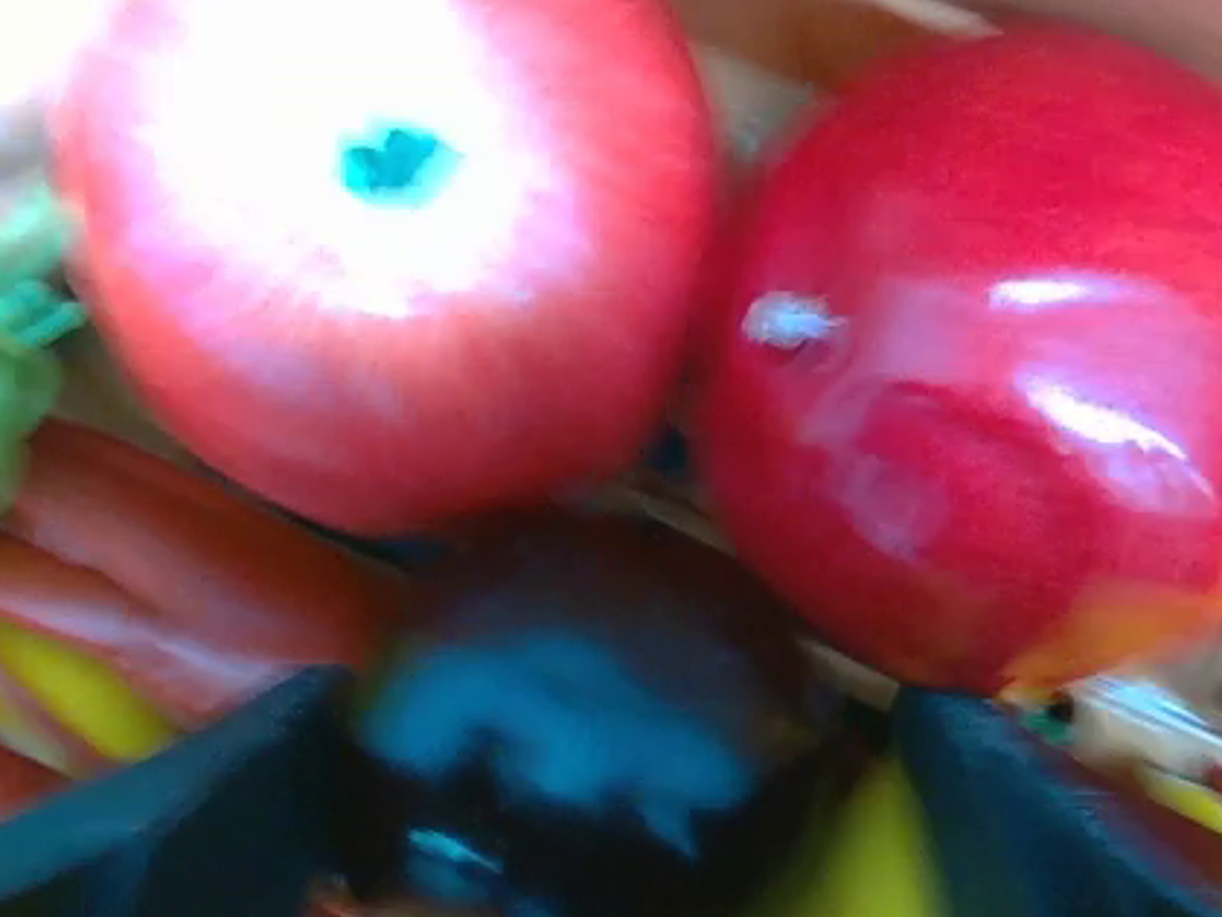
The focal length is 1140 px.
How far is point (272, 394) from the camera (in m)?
0.120
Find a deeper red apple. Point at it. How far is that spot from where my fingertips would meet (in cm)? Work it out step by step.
Where the fingertips would meet: at (626, 707), depth ≈ 14.9 cm
Deeper red apple: at (1045, 353), depth ≈ 10.9 cm
Forward = object depth − fingertip depth = 10.9 − 14.9 = -4.0 cm
Right of the fingertips ≈ 4.1 cm
Down from the fingertips ≈ -3.9 cm
Total distance = √(forward² + right² + down²) = √((-4.0)² + 4.1² + (-3.9)²) = 6.9 cm
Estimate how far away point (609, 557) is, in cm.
12.8
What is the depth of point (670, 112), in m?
0.118
